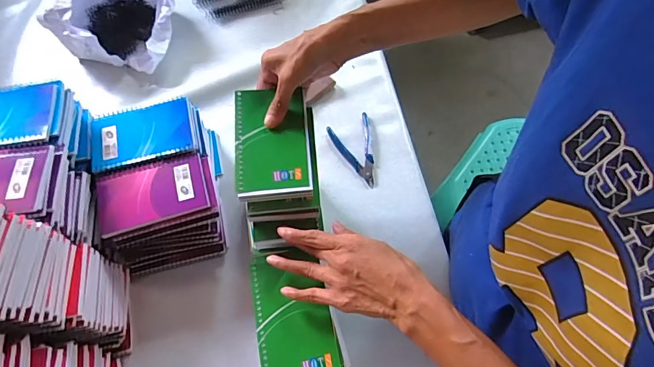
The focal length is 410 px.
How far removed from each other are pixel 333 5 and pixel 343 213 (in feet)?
1.47

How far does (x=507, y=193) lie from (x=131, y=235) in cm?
42.6

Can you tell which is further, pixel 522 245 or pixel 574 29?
pixel 522 245

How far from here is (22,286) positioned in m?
0.37

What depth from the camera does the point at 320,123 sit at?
2.206 ft

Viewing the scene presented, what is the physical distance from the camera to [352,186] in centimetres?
62.5

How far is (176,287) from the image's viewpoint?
571 millimetres

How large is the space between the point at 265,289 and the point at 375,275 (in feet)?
0.43

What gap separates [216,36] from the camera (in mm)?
767

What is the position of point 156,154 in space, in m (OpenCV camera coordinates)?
(-0.219, -0.037, 0.524)

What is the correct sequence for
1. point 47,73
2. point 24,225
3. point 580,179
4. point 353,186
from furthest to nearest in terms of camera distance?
point 47,73 > point 353,186 > point 24,225 > point 580,179

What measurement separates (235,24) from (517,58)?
134.5 centimetres

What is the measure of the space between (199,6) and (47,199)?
0.51m

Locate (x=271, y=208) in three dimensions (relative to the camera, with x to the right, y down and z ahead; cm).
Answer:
(-6.2, 2.7, 45.0)

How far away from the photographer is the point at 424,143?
159.4 cm

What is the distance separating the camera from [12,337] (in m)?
0.39

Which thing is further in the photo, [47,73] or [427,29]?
[47,73]

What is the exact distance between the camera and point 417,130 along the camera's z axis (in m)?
1.63

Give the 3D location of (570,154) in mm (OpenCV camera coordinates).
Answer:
(160, -19, 269)

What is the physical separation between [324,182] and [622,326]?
436 millimetres

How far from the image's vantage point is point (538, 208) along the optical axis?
298 mm

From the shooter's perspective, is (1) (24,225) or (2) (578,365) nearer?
(2) (578,365)

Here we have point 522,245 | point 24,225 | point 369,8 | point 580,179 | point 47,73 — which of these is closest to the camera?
point 580,179
